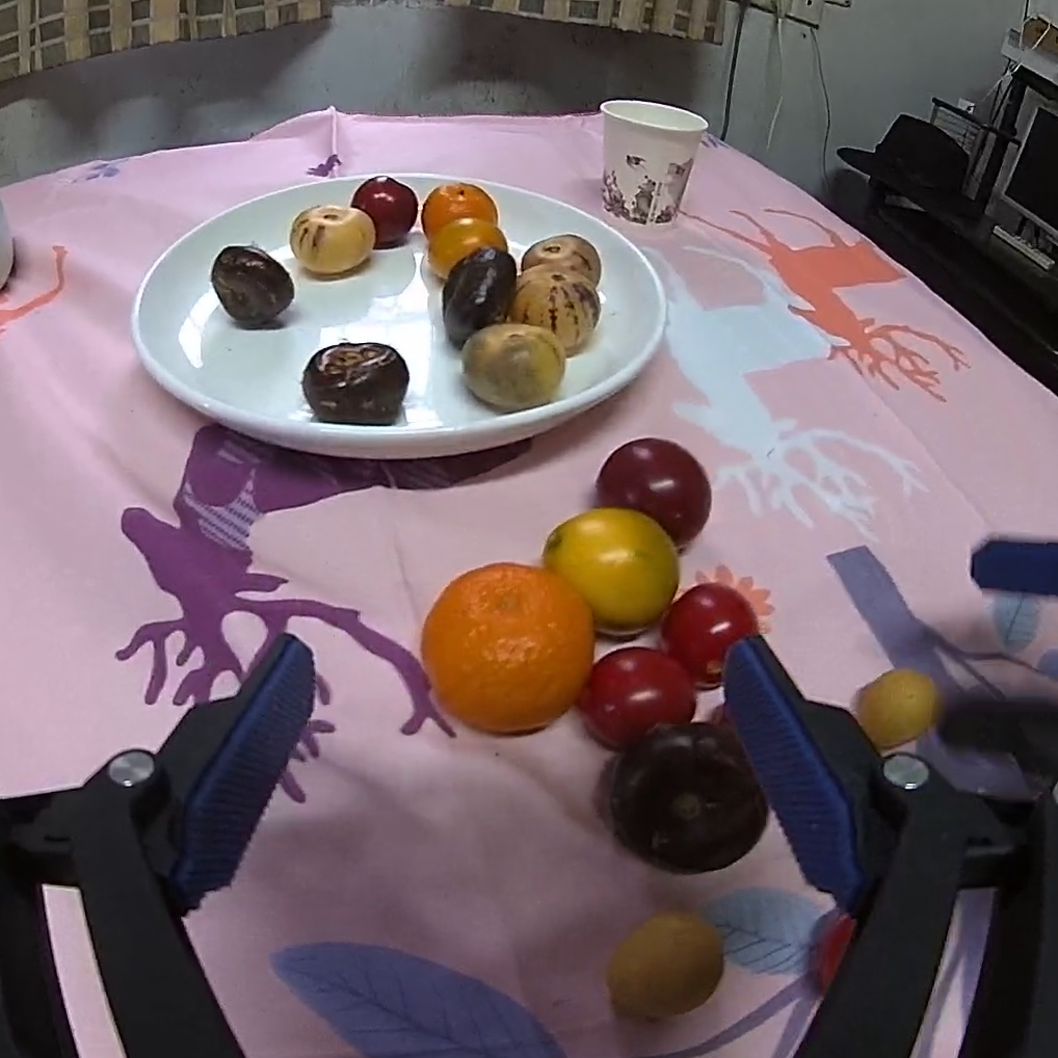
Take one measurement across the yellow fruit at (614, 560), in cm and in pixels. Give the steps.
True size ≈ 3.9 cm
Opposite edges: (576, 514), (661, 616)
Apparent size = √((661 - 576)² + (616 - 514)²) = 133 px
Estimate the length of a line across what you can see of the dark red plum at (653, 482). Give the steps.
True size ≈ 4.0 cm
Opposite edges: (607, 459), (710, 511)
Apparent size = √((710 - 607)² + (511 - 459)²) = 115 px
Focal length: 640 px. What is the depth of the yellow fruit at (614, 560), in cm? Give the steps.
Depth = focal length · true size / apparent size = 640 · 3.9 / 133 = 18.8 cm
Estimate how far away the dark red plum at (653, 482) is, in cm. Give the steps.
Depth = focal length · true size / apparent size = 640 · 4.0 / 115 = 22.3 cm
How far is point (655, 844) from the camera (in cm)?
13.7
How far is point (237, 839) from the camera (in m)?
0.075
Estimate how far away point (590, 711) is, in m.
0.162
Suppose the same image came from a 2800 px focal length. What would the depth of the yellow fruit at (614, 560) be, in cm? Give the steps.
Depth = focal length · true size / apparent size = 2800 · 3.9 / 133 = 82.1 cm
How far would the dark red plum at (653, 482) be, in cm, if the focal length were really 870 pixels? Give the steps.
Depth = focal length · true size / apparent size = 870 · 4.0 / 115 = 30.3 cm
